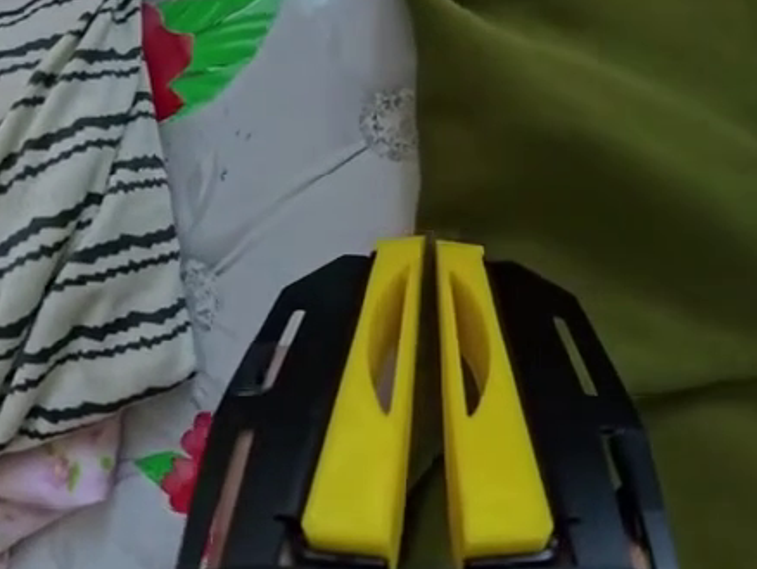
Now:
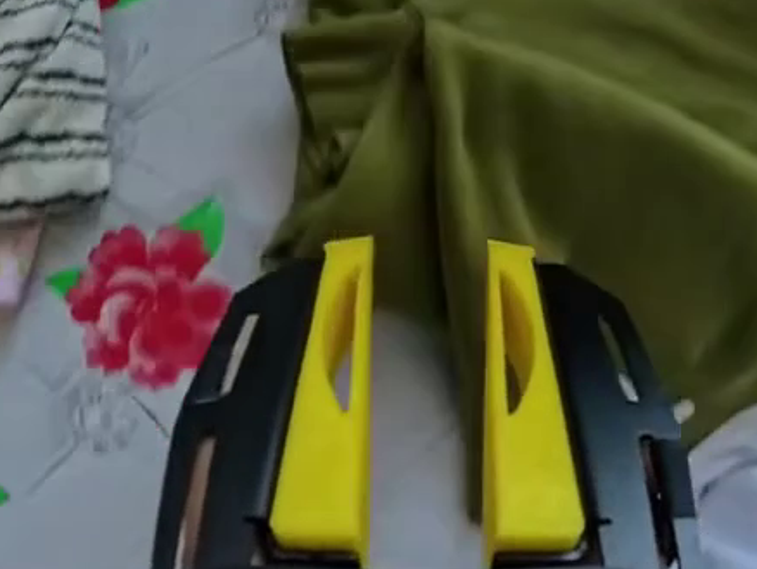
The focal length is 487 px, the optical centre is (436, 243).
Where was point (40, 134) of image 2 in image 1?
[99, 323]
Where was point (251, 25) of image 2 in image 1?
[356, 130]
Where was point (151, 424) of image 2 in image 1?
out of view
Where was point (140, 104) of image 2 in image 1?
[223, 252]
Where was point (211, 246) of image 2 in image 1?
hidden
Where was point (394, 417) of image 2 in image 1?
out of view
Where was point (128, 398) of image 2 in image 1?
out of view
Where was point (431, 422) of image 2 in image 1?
out of view
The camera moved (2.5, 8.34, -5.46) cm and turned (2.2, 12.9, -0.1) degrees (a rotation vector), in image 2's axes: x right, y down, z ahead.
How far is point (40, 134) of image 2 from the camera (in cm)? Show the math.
Match in image 1: (99, 323)
Lens distortion: too large to triangulate
Estimated depth ~ 17.4 cm
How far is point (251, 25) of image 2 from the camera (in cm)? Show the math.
Match in image 1: (356, 130)
Lens distortion: too large to triangulate
Estimated depth ~ 25.2 cm
